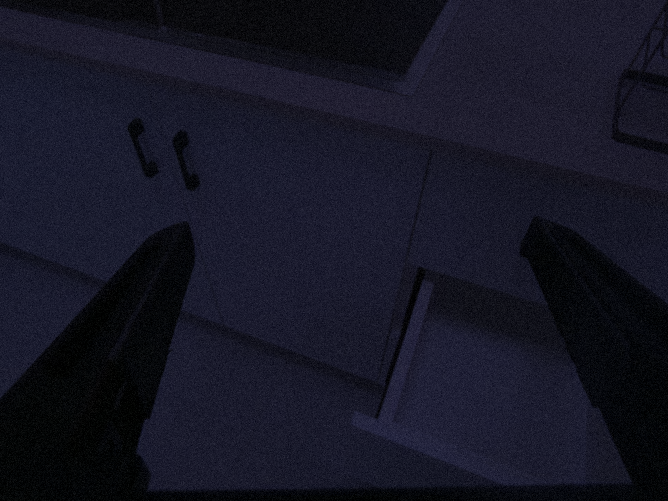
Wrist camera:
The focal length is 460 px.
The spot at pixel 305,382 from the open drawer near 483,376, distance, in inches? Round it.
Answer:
20 inches.
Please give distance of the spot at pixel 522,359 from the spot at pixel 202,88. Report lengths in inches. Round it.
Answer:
26 inches.
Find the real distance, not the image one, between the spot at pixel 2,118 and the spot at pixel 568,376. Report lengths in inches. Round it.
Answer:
43 inches.
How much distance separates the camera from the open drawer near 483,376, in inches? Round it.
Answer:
30 inches.
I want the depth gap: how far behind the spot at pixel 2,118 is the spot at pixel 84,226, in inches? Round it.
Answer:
7 inches.
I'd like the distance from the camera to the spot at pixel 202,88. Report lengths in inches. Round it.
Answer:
22 inches.
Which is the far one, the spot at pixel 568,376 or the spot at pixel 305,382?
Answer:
The spot at pixel 305,382.
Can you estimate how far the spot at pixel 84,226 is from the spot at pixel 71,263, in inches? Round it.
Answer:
9 inches.
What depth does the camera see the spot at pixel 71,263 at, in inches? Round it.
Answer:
45 inches.
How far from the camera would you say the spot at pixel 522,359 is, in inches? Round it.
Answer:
31 inches.
